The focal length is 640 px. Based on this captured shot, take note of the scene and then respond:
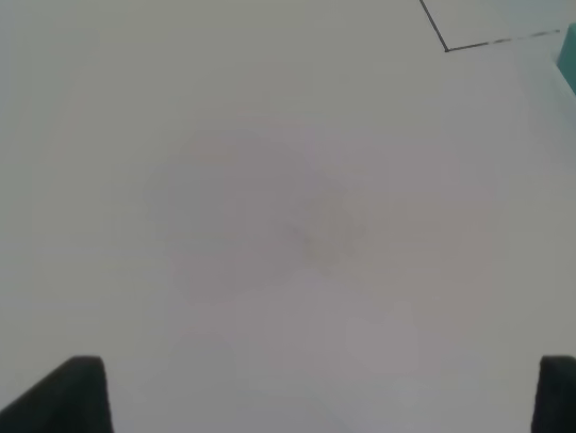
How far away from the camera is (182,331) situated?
38.4cm

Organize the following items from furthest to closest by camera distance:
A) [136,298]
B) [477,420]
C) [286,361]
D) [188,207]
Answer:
[188,207] > [136,298] > [286,361] > [477,420]

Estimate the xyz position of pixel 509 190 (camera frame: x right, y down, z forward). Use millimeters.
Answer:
(151, -18, 438)

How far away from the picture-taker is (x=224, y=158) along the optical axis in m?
0.466

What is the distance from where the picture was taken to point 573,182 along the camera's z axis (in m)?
0.440

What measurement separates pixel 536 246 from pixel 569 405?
0.323 metres

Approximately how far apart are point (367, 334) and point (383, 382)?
0.030 m

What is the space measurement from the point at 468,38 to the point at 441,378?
305mm

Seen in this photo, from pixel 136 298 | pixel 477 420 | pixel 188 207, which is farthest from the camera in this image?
pixel 188 207

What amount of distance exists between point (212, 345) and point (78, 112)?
0.227 m

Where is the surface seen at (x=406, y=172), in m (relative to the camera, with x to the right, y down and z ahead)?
(0.083, -0.031, 0.452)

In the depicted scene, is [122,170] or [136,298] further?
[122,170]

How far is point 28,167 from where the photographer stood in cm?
46.6

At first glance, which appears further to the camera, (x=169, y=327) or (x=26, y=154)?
(x=26, y=154)

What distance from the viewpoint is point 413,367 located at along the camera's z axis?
1.192 ft

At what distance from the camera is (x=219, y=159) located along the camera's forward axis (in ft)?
1.528

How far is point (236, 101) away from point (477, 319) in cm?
24.5

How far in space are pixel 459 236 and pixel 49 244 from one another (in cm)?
26.5

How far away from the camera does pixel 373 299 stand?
391 mm

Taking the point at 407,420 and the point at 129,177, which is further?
the point at 129,177

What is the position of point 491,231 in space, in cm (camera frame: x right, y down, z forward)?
(13.3, 1.0, 41.8)

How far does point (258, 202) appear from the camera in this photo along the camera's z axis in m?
0.441

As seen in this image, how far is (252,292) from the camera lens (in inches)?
15.65
